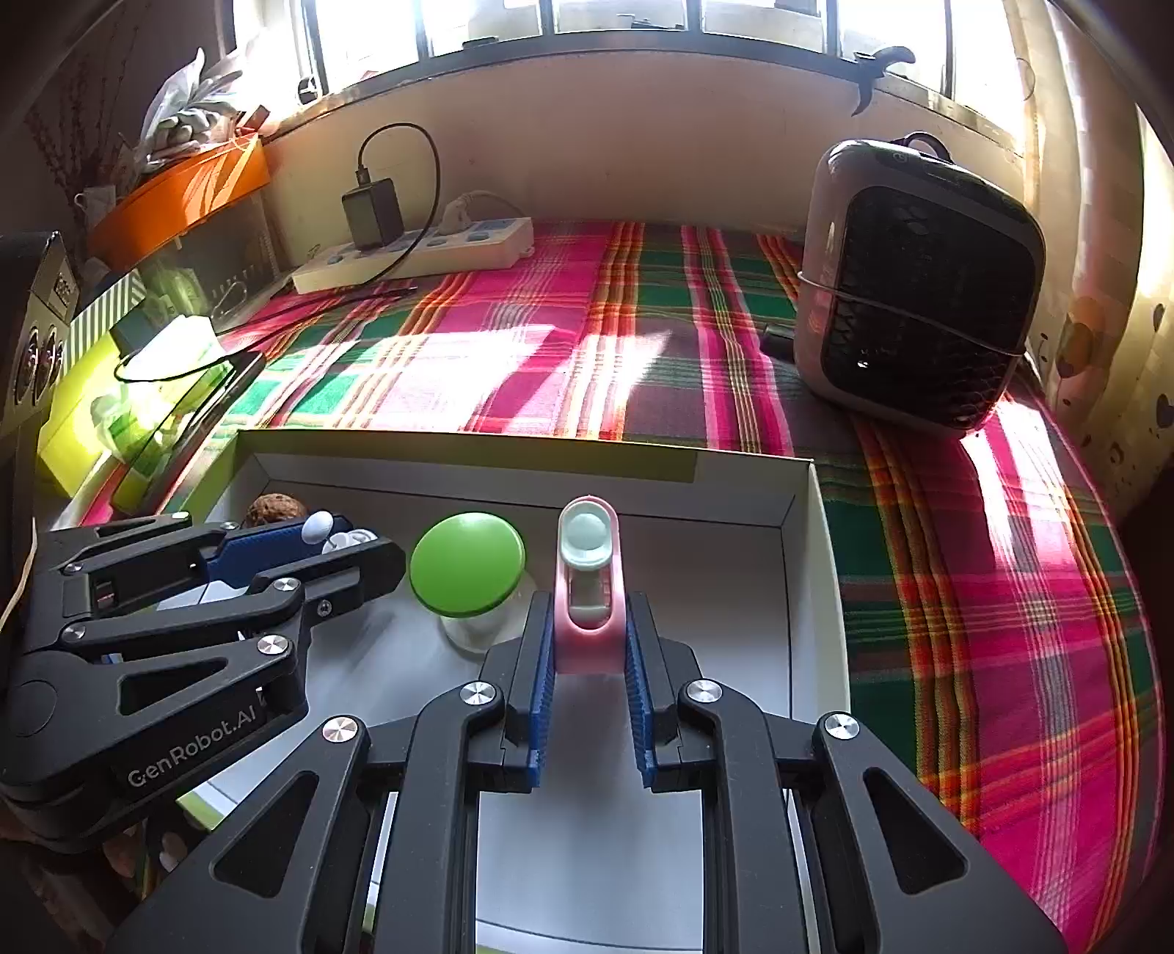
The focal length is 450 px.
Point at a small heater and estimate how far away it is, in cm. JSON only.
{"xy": [923, 263], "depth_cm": 12.5}
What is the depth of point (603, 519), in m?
0.127
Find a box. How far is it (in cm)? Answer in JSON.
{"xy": [588, 862], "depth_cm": 9.1}
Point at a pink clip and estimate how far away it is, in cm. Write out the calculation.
Location: (588, 568)
Edges: (589, 496), (589, 674)
Span in pixels = 674 - 496 = 178 px
Actual span ~ 5.0 cm
Distance = focal length * actual span / span in pixels = 450 * 5.0 / 178 = 12.6 cm
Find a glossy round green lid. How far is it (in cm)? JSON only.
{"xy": [470, 561], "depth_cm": 12.0}
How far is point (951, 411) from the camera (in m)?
0.159
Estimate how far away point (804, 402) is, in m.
0.203
